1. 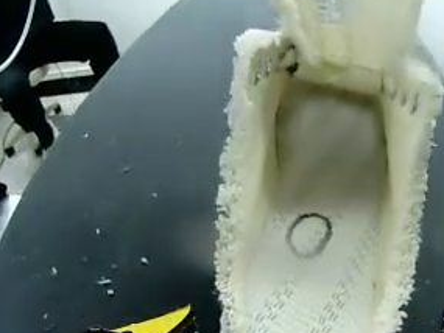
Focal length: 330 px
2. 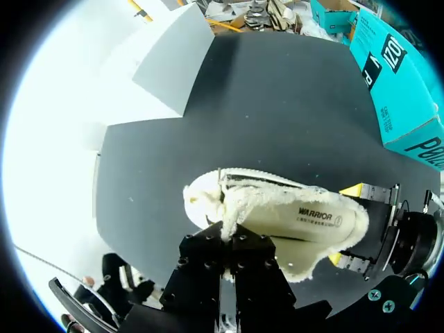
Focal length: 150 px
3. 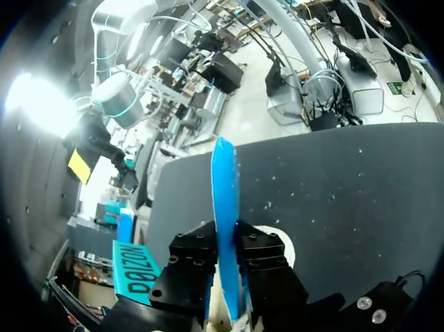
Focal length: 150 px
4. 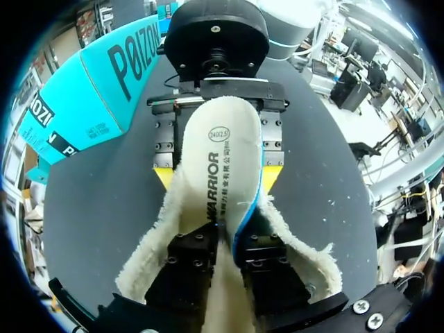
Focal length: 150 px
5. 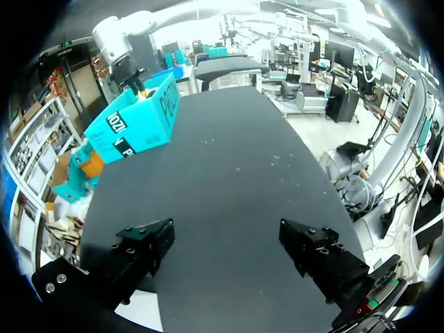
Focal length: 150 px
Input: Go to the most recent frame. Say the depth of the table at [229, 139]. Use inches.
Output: 16 in
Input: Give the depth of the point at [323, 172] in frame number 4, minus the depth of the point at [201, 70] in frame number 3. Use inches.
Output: -61 in
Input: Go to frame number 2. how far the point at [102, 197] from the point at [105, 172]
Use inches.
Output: 4 in
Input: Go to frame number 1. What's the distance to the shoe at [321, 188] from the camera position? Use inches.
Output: 8 in
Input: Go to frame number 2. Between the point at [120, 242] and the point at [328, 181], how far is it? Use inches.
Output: 20 in
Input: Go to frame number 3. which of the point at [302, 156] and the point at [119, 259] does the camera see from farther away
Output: The point at [119, 259]
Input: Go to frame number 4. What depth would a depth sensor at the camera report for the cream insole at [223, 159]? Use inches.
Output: 4 in
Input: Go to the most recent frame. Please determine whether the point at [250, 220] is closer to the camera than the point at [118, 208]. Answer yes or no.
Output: Yes
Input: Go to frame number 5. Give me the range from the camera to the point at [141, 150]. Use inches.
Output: 16 in
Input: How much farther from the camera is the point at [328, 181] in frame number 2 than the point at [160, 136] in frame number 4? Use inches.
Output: 2 in
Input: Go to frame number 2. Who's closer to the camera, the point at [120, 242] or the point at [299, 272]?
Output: The point at [299, 272]
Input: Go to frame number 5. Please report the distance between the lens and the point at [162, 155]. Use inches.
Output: 15 in
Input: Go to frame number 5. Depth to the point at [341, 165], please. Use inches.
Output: 31 in
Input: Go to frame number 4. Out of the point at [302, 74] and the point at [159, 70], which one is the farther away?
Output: The point at [302, 74]
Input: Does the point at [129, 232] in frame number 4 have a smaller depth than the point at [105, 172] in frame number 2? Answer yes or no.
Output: Yes
